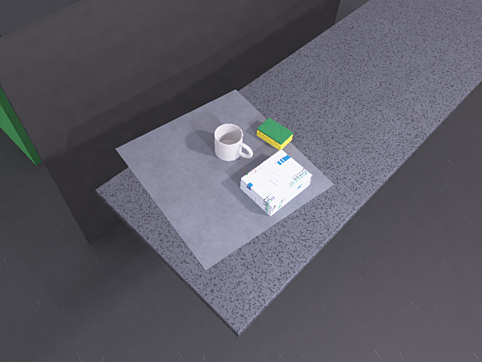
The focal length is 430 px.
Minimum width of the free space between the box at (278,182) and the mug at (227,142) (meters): 0.04
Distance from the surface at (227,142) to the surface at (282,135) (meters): 0.15
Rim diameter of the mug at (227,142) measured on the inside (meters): 0.07
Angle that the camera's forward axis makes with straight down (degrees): 35
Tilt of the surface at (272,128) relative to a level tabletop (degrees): 0
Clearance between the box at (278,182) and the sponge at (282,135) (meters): 0.03
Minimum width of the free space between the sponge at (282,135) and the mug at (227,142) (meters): 0.06
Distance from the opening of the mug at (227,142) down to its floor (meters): 0.06
